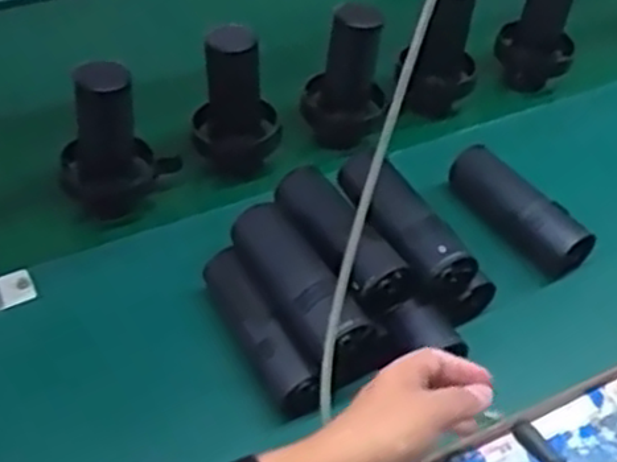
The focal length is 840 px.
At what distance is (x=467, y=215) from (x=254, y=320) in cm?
29.6

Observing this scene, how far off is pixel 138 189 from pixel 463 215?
0.348 metres

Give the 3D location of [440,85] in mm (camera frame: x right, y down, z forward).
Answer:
(157, -174, 997)

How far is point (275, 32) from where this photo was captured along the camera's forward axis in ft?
4.459

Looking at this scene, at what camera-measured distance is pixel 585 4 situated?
142.1 cm

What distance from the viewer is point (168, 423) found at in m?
0.811

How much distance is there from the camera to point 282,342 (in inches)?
28.26

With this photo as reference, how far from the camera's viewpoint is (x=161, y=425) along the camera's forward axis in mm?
809

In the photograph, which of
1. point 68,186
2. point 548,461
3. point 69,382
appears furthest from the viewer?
point 68,186

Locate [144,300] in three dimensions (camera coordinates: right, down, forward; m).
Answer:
(-0.160, 0.068, 0.819)

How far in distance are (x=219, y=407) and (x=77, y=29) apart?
0.690 metres

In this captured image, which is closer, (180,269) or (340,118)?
(180,269)

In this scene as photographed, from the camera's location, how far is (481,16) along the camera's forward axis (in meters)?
1.238

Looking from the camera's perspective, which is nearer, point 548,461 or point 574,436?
point 548,461

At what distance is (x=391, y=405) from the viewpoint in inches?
20.16

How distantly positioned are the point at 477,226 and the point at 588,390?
0.206 m

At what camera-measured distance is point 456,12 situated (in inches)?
37.44

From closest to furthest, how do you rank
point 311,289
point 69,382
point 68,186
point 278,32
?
point 311,289
point 69,382
point 68,186
point 278,32

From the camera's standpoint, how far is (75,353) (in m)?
0.804

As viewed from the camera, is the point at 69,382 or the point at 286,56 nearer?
the point at 69,382

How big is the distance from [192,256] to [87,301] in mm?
109

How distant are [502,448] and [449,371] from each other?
0.654 feet

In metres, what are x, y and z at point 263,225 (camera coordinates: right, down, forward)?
(-0.040, -0.005, 0.749)
